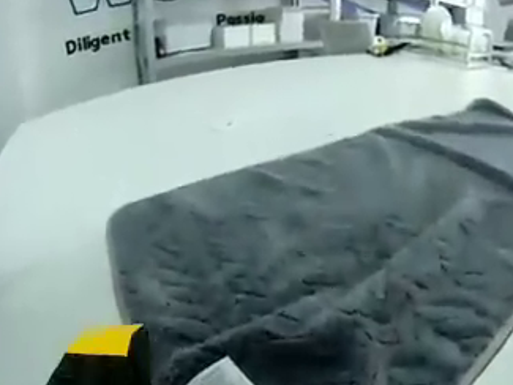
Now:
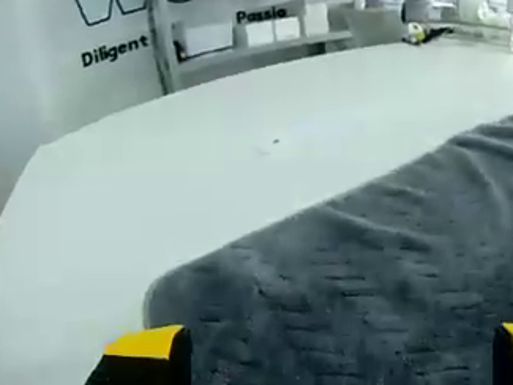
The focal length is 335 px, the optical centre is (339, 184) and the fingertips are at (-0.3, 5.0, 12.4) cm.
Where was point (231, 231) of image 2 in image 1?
[181, 179]
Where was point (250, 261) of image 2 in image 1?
[190, 195]
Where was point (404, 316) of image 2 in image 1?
[291, 233]
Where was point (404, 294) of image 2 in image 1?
[295, 221]
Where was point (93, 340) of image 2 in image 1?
[65, 245]
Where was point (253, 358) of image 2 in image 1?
[176, 250]
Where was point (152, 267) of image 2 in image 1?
[118, 200]
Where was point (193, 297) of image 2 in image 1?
[145, 215]
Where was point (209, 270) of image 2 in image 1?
[160, 200]
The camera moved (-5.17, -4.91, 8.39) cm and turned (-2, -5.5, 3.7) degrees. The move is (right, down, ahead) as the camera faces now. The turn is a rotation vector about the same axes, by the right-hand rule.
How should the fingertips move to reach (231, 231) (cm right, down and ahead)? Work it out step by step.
In image 1: (181, 179)
Lens distortion: significant, but it mostly cancels in the depth
With the camera's turn undone = (181, 179) rotated by (2, 5.5, -3.7) degrees = (218, 177)
Parallax in y = 177 - 231 = -54 px
Pixels from centre = 177 - 184 = -7 px
Depth = (focal length × move down - pixels from centre × move ahead) / parallax = (335 × (-4.91) - (-7) × 8.39) / (-54) = (-1644.85 - (-58.73)) / (-54) = -1586.12 / (-54) = 29.4 cm
Right of the camera ≈ -9.9 cm
Down from the camera ≈ 4.3 cm
From the fingertips = (right, down, depth) - fingertips = (-9.9, 4.3, 29.4) - (-0.3, 5.0, 12.4) = (-9.6, -0.7, 17.0) cm
Between the fingers? no
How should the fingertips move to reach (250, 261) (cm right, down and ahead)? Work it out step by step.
In image 1: (190, 195)
Lens distortion: significant, but it mostly cancels in the depth
With the camera's turn undone = (190, 195) rotated by (2, 5.5, -3.7) degrees = (228, 191)
Parallax in y = 191 - 261 = -70 px
Pixels from centre = 191 - 184 = 7 px
Depth = (focal length × move down - pixels from centre × move ahead) / parallax = (335 × (-4.91) - 7 × 8.39) / (-70) = (-1644.85 - 58.73) / (-70) = -1703.58 / (-70) = 24.3 cm
Right of the camera ≈ -6.8 cm
Down from the camera ≈ 5.8 cm
From the fingertips = (right, down, depth) - fingertips = (-6.8, 5.8, 24.3) - (-0.3, 5.0, 12.4) = (-6.5, 0.8, 11.9) cm
Between the fingers? no
